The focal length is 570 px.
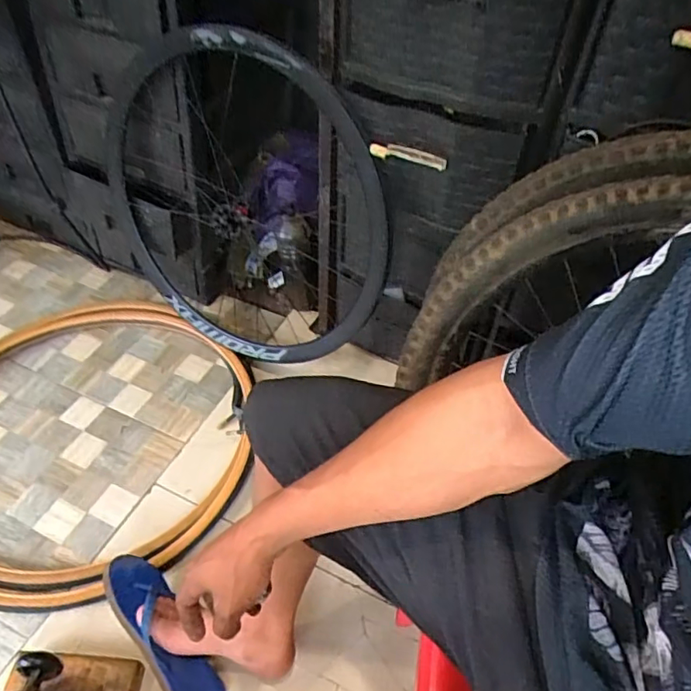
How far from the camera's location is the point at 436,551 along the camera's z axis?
46.6cm

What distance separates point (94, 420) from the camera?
3.746ft

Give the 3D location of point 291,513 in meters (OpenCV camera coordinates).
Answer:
(-0.044, 0.136, 0.459)

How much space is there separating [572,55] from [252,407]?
603 mm

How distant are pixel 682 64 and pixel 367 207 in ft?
1.613

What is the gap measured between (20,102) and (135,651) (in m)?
1.022

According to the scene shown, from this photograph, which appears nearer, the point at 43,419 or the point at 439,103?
the point at 439,103

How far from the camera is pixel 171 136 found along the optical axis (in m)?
1.085

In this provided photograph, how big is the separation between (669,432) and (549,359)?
6.9 centimetres

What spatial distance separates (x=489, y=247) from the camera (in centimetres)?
74.0

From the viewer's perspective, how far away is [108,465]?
1.080 metres

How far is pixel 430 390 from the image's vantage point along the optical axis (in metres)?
0.390

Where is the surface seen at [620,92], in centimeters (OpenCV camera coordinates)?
(35.5, -32.6, 73.2)

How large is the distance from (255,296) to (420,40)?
0.782 metres

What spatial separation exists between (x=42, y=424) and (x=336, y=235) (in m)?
0.697

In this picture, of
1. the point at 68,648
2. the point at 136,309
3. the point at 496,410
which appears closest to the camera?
the point at 496,410

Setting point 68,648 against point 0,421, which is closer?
point 68,648

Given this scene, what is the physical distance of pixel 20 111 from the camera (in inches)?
44.39

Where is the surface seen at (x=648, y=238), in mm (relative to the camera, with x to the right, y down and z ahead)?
(358, -127, 672)

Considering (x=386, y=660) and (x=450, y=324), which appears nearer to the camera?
(x=450, y=324)

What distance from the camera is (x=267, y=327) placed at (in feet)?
4.315

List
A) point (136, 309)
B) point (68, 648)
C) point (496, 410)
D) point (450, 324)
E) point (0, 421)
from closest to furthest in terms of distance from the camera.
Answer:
1. point (496, 410)
2. point (450, 324)
3. point (68, 648)
4. point (0, 421)
5. point (136, 309)

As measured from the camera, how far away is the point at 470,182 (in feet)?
2.827
